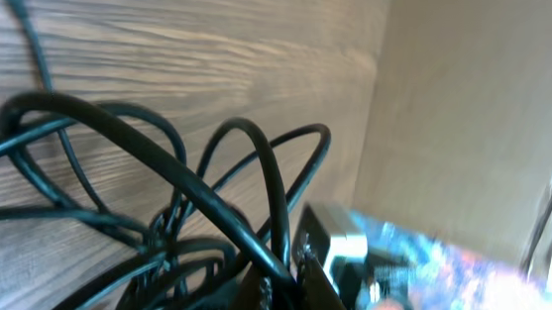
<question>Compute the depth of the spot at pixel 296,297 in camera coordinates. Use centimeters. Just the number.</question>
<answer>7.9</answer>
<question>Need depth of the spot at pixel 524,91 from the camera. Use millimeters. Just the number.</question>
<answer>663</answer>
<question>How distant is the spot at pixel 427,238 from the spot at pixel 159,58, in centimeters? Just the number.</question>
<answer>83.7</answer>
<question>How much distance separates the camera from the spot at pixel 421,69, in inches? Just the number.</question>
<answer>30.0</answer>
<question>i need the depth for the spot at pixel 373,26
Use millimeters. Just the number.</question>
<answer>690</answer>
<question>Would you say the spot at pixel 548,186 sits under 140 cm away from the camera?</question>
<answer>Yes.</answer>
